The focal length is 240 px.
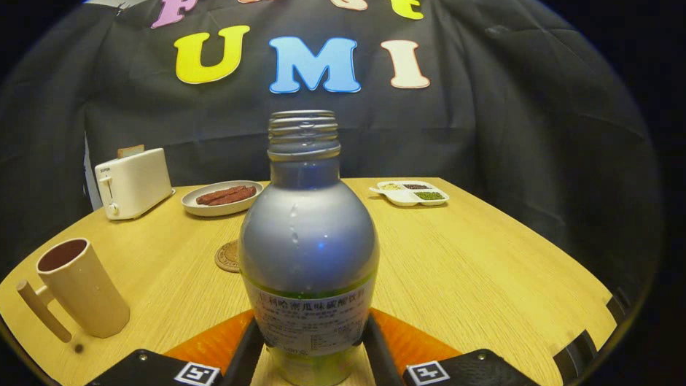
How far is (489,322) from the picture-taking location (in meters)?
0.178

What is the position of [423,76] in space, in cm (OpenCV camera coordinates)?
(31.8, -51.4, 77.4)

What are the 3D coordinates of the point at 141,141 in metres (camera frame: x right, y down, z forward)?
(-0.802, -0.278, 0.695)

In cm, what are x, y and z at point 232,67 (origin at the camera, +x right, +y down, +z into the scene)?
(-37.3, -54.0, 68.9)

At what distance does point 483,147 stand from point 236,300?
93.3 centimetres

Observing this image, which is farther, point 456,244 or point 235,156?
point 235,156

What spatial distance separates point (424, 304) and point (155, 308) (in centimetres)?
29.9

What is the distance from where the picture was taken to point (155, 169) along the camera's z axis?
0.514 meters

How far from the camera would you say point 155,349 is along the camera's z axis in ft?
0.384

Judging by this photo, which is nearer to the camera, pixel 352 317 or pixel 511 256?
pixel 352 317

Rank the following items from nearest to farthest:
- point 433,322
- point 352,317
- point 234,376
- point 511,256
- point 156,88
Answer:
point 234,376
point 352,317
point 433,322
point 511,256
point 156,88

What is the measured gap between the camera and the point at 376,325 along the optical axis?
0.373 ft

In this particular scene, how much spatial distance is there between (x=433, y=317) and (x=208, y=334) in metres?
0.206

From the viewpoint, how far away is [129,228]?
370mm

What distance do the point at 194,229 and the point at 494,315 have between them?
48.4 cm

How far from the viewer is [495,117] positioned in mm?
702

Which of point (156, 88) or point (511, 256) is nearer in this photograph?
point (511, 256)

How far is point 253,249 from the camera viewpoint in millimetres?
81

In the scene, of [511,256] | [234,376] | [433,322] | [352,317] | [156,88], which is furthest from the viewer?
[156,88]

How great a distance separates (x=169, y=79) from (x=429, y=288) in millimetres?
1081

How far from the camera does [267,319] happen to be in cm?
8.9

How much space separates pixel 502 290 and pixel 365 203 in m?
0.356

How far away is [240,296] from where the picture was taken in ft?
0.691
